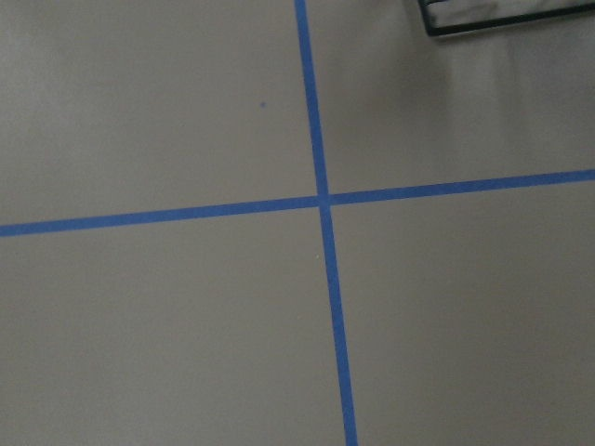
Give me the range from the camera to the spot at (369, 394). Measure in mm. Return JSON.
Answer:
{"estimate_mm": 366}
Give me the range from the camera to the spot at (125, 272). Measure in mm. Return JSON.
Answer:
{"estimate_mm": 368}
Give me the range from the camera to the spot at (524, 223). Measure in mm. Return JSON.
Answer:
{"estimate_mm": 379}
Give me the range from the camera to the spot at (289, 207). Measure in mm. Return JSON.
Answer:
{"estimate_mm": 375}
Give me the range from the camera to the spot at (46, 368). Measure in mm. Return JSON.
Answer:
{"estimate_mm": 362}
Give me the range from the camera to the spot at (443, 360). Measure in mm. Return JSON.
Answer:
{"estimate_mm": 369}
What's the distance to the spot at (354, 410) from the camera position, in mm? Return JSON.
Answer:
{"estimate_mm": 365}
